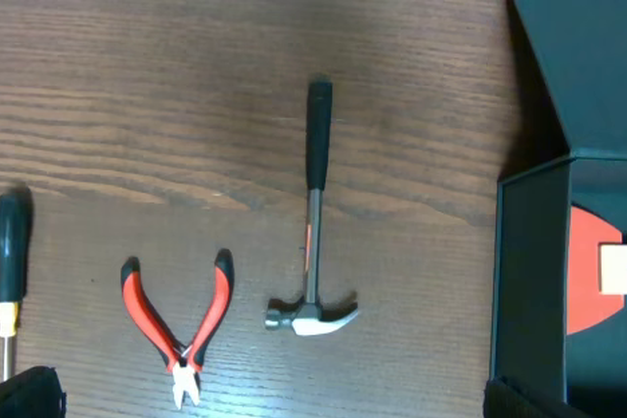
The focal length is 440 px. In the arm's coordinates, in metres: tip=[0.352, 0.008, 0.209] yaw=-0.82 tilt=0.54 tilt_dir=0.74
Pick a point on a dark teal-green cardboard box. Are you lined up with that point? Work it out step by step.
Dark teal-green cardboard box: pixel (615, 48)
Going straight down, the gripper lands at: (271, 314)
Gap right in the picture ~ 0.228 m
Gap up in the picture ~ 0.180 m
Picture right, in the arm's axes = (cos(yaw), sin(yaw)) = (cos(-0.82), sin(-0.82)) = (0.682, -0.731)
Picture up, in the arm's axes = (-sin(yaw), cos(yaw)) = (0.731, 0.682)
Move = gap right * picture right + gap up * picture up = 0.228 * (0.682, -0.731) + 0.180 * (0.731, 0.682) = (0.287, -0.044) m
Goal = tip + move = (0.352, 0.008) + (0.287, -0.044) = (0.639, -0.036) m
Length of the move = sqrt(0.287**2 + (-0.044)**2) = 0.290 m
Lined up (within 0.02 m)? 0.290 >= 0.02, so no
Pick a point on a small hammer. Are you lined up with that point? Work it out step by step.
Small hammer: pixel (300, 316)
Going straight down, the gripper lands at: (271, 314)
Gap right in the picture ~ 0.021 m
Gap up in the picture ~ 0.000 m
Picture right, in the arm's axes = (cos(yaw), sin(yaw)) = (cos(-0.82), sin(-0.82)) = (0.682, -0.731)
Picture up, in the arm's axes = (-sin(yaw), cos(yaw)) = (0.731, 0.682)
Move = gap right * picture right + gap up * picture up = 0.021 * (0.682, -0.731) + 0.000 * (0.731, 0.682) = (0.014, -0.015) m
Goal = tip + move = (0.352, 0.008) + (0.014, -0.015) = (0.366, -0.007) m
Length of the move = sqrt(0.014**2 + (-0.015)**2) = 0.021 m
Lined up (within 0.02 m)? 0.021 >= 0.02, so no
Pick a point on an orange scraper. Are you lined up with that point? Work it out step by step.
Orange scraper: pixel (615, 268)
Going straight down, the gripper lands at: (271, 314)
Gap right in the picture ~ 0.234 m
Gap up in the picture ~ 0.034 m
Picture right, in the arm's axes = (cos(yaw), sin(yaw)) = (cos(-0.82), sin(-0.82)) = (0.682, -0.731)
Picture up, in the arm's axes = (-sin(yaw), cos(yaw)) = (0.731, 0.682)
Move = gap right * picture right + gap up * picture up = 0.234 * (0.682, -0.731) + 0.034 * (0.731, 0.682) = (0.184, -0.148) m
Goal = tip + move = (0.352, 0.008) + (0.184, -0.148) = (0.536, -0.140) m
Length of the move = sqrt(0.184**2 + (-0.148)**2) = 0.236 m
Lined up (within 0.02 m)? 0.236 >= 0.02, so no
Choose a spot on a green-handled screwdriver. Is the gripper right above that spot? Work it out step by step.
Green-handled screwdriver: pixel (11, 215)
Going straight down, the gripper lands at: (271, 314)
Gap right in the picture ~ -0.181 m
Gap up in the picture ~ 0.068 m
Picture right, in the arm's axes = (cos(yaw), sin(yaw)) = (cos(-0.82), sin(-0.82)) = (0.682, -0.731)
Picture up, in the arm's axes = (-sin(yaw), cos(yaw)) = (0.731, 0.682)
Move = gap right * picture right + gap up * picture up = -0.181 * (0.682, -0.731) + 0.068 * (0.731, 0.682) = (-0.074, 0.179) m
Goal = tip + move = (0.352, 0.008) + (-0.074, 0.179) = (0.278, 0.187) m
Length of the move = sqrt((-0.074)**2 + 0.179**2) = 0.194 m
Lined up (within 0.02 m)? 0.194 >= 0.02, so no
